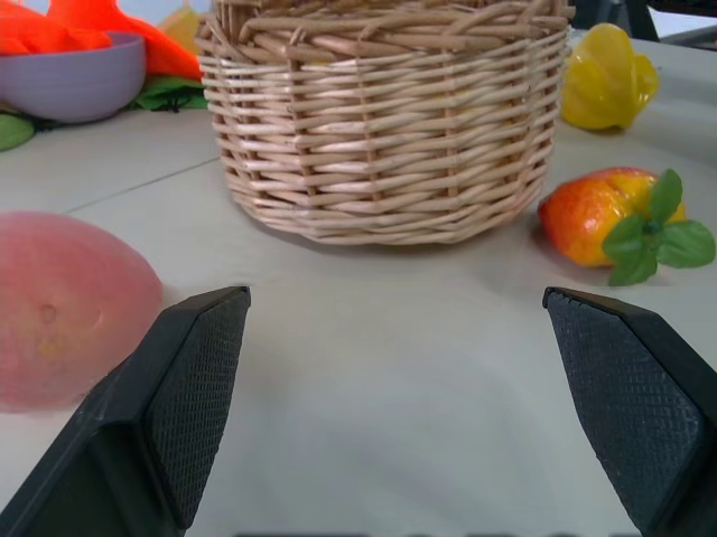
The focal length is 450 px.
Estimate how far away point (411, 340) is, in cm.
18.2
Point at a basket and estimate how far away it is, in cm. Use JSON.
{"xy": [387, 124], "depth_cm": 18.2}
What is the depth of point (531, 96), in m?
0.197
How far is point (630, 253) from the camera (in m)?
0.188
